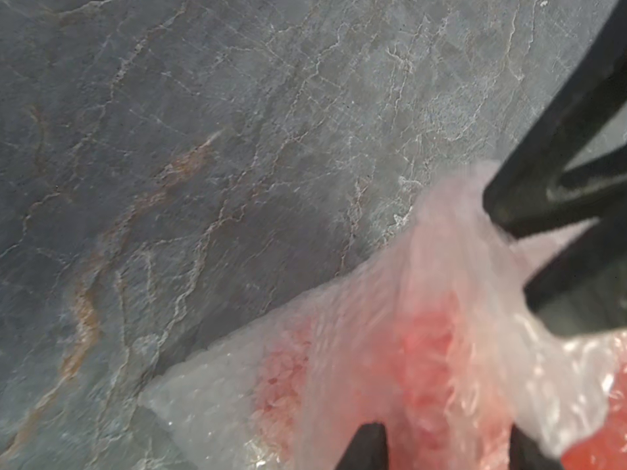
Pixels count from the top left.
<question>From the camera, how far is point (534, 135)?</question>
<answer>Point (534, 135) sits about 0.075 meters away.</answer>
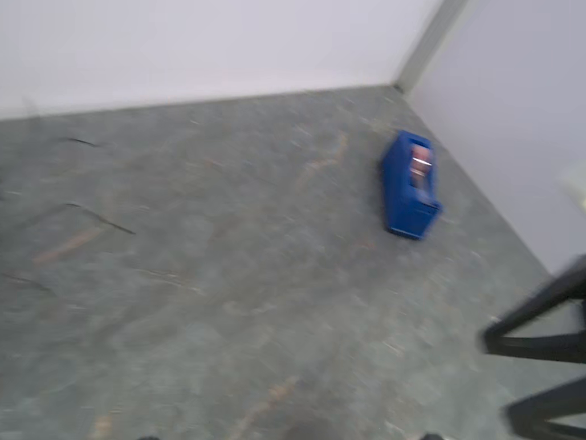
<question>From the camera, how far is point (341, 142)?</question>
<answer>Point (341, 142) sits about 0.672 meters away.</answer>
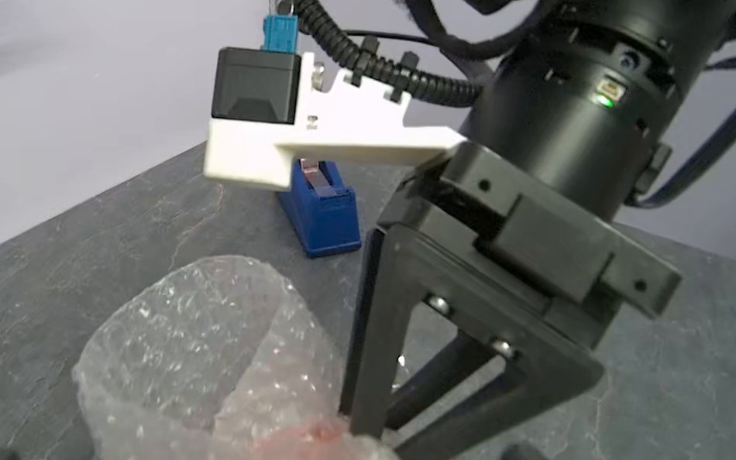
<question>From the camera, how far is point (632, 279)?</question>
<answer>Point (632, 279) sits about 0.158 meters away.</answer>
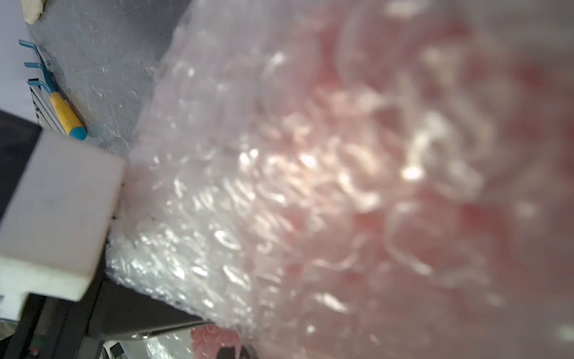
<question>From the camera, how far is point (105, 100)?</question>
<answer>Point (105, 100) sits about 0.325 meters away.</answer>
